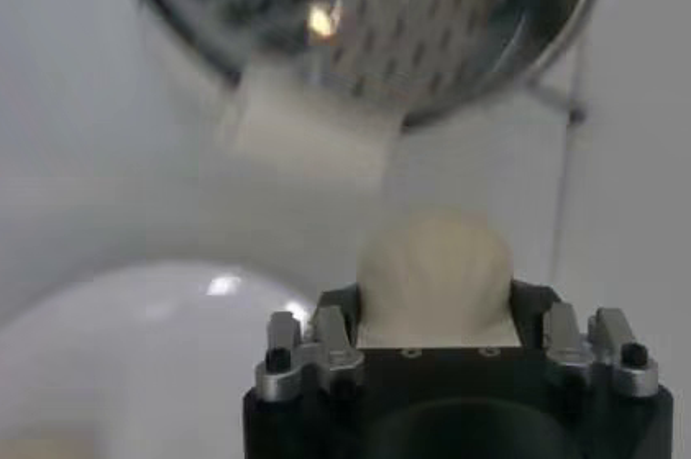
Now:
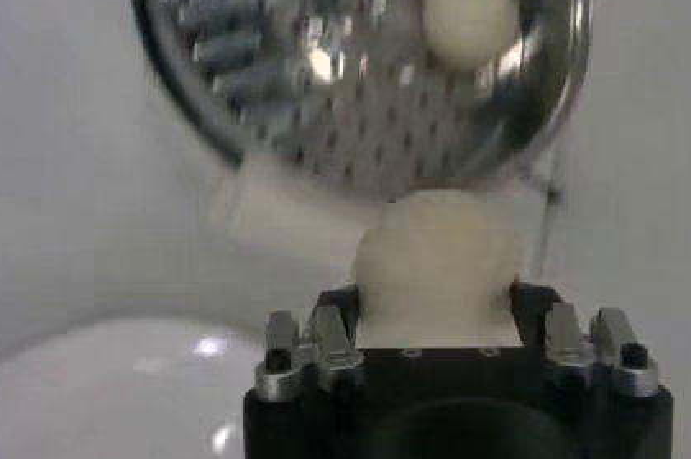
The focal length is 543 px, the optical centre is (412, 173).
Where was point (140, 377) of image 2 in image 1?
[164, 322]
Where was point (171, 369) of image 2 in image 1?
[195, 312]
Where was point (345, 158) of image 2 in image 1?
[353, 73]
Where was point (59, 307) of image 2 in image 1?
[74, 257]
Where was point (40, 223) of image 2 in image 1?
[43, 173]
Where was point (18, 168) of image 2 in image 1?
[13, 116]
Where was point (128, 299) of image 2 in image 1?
[144, 244]
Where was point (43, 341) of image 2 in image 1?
[61, 291]
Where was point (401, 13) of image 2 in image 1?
out of view
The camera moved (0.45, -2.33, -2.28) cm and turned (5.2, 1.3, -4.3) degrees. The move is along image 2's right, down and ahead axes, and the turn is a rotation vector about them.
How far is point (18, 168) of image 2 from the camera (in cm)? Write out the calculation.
Same point in image 1: (13, 116)
Lens distortion: small
Without the rotation = (13, 116) rotated by (-5.2, -1.3, 4.3) degrees = (1, 134)
Shift in y = 134 - 168 = -34 px
Pixels from centre = 134 - 173 = -39 px
Depth = (focal length × move down - pixels from centre × move ahead) / shift = (543 × (-2.33) - (-39) × (-2.28)) / (-34) = (-1265.19 - 88.92) / (-34) = -1354.11 / (-34) = 39.8 cm
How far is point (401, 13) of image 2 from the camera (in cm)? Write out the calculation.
Same point in image 1: out of view, so can't triangulate
Depth by eye ≈ 39.2 cm
